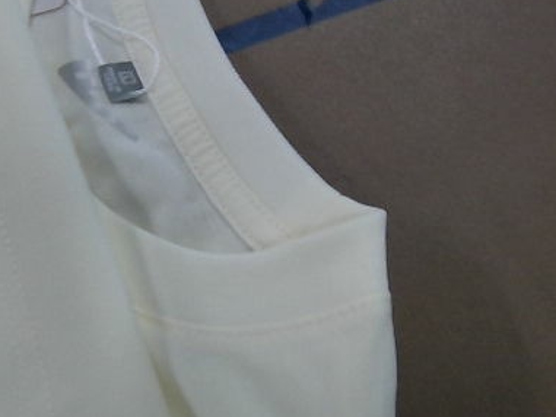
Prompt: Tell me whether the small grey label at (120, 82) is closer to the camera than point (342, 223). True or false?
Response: false

